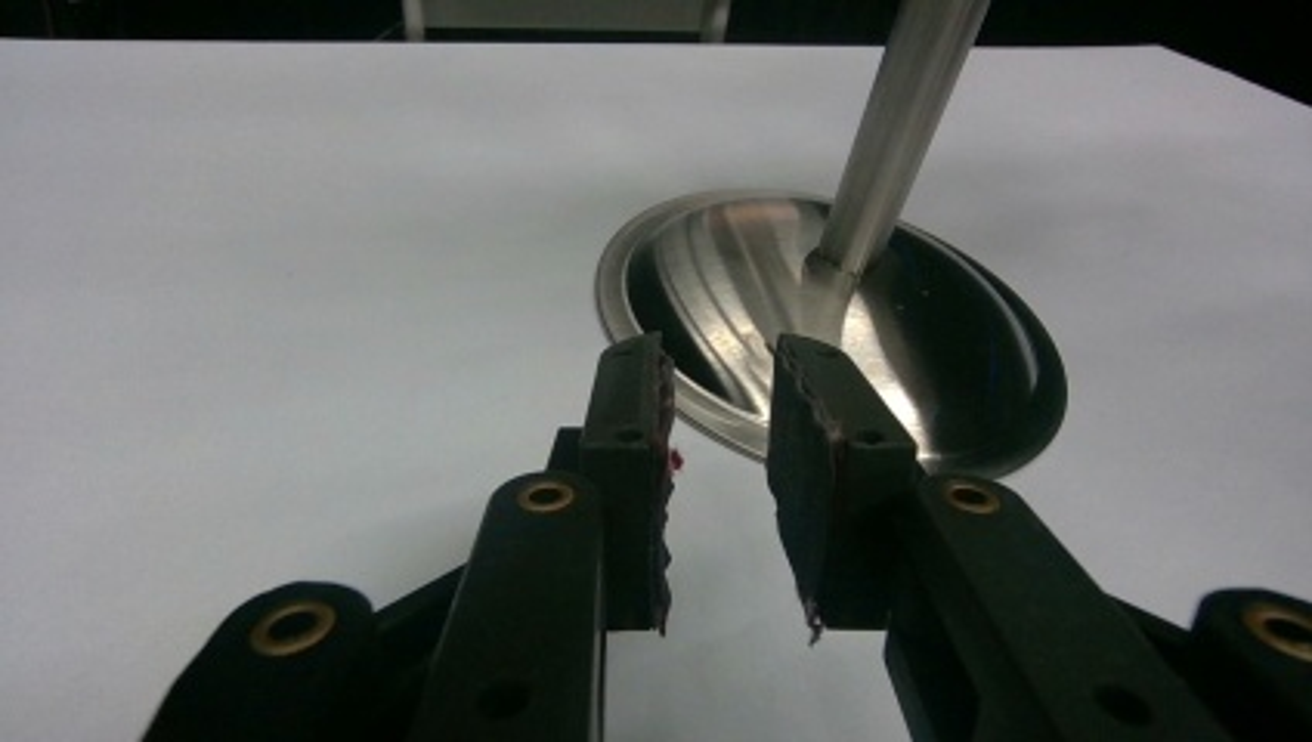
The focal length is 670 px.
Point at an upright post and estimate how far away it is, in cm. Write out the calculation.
Position in the image: (902, 140)
Opposite edges: (863, 116), (929, 144)
Size in the image = sqrt((929 - 863)**2 + (144 - 116)**2) = 72 px
True size ~ 1.8 cm
Depth = focal length * true size / size in the image = 670 * 1.8 / 72 = 16.8 cm
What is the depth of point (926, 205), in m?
0.285
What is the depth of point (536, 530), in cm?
6.6
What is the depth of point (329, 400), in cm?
15.9
